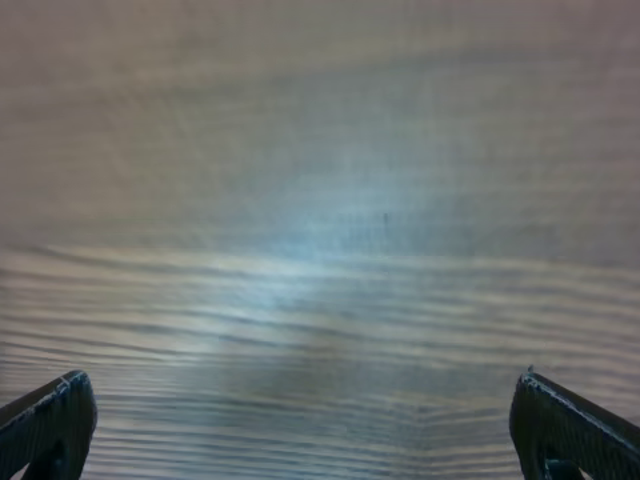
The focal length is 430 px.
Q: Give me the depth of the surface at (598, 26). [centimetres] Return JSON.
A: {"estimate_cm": 24.4}
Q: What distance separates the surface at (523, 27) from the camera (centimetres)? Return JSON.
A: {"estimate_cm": 24.3}
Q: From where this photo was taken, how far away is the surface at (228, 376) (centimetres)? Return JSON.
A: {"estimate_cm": 21.0}
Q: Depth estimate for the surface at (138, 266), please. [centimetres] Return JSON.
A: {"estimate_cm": 21.8}
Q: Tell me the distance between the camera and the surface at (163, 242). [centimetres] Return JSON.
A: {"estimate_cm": 22.0}
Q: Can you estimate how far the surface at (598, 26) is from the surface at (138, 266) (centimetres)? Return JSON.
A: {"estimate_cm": 28.1}
